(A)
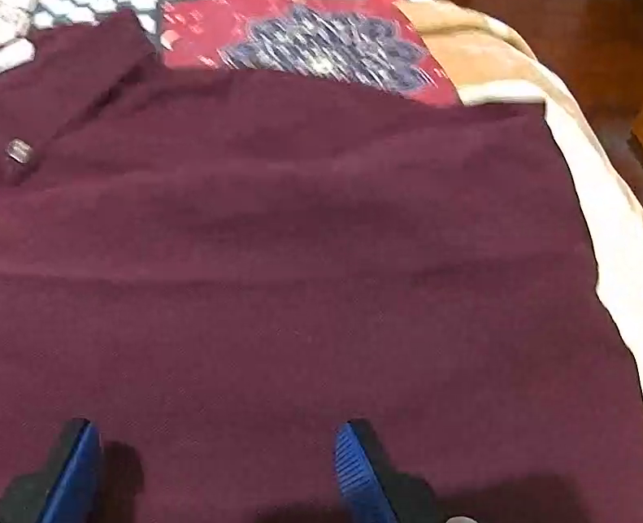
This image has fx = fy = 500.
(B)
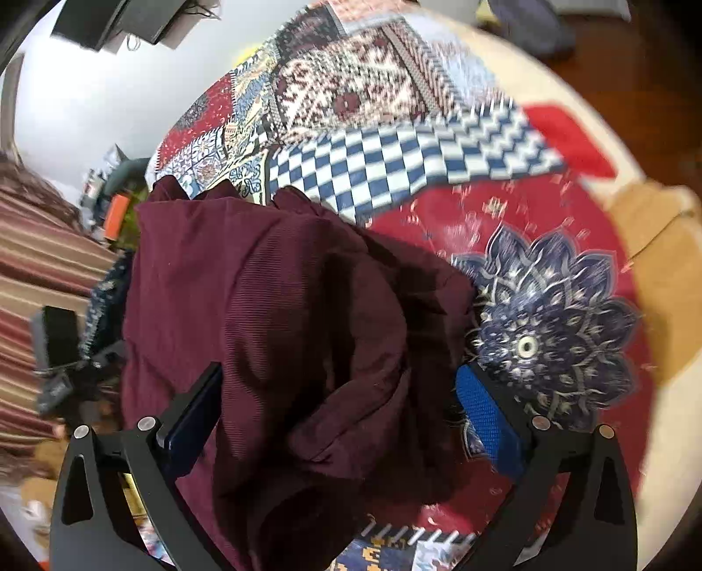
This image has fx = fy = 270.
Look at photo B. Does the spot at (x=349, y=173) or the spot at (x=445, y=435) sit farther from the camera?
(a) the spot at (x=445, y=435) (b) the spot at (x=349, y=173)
(b)
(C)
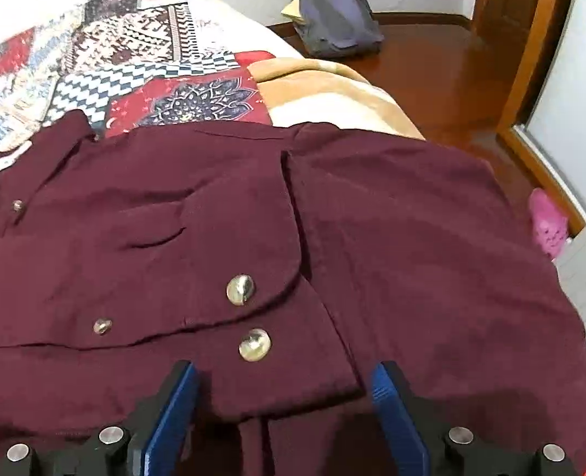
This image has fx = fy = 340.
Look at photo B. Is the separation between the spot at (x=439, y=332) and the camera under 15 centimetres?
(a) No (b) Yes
(b)
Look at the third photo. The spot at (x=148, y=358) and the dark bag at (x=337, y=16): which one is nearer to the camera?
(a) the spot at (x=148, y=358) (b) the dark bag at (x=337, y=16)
(a)
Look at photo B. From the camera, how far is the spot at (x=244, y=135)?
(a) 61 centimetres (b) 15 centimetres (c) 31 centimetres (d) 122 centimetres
(c)
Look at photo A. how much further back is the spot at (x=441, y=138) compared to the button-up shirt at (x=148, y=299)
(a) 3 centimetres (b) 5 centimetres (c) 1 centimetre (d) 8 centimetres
(b)
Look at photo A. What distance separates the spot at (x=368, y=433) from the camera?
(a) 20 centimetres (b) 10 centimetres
(b)
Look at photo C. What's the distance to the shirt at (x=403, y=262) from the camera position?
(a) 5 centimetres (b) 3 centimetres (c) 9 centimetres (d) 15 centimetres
(d)
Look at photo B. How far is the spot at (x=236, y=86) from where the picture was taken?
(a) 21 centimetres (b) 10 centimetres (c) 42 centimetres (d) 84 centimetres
(c)
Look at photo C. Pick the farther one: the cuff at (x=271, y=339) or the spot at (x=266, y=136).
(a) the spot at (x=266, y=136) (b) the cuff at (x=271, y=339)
(a)
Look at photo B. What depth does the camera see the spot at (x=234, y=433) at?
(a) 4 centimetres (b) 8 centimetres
(b)
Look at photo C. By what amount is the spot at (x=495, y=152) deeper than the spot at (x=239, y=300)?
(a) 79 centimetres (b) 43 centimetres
(a)
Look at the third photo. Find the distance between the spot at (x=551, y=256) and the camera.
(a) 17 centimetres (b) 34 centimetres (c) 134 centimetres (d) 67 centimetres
(d)
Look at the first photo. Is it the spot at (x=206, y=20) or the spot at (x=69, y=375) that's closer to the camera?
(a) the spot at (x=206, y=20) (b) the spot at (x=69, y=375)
(b)
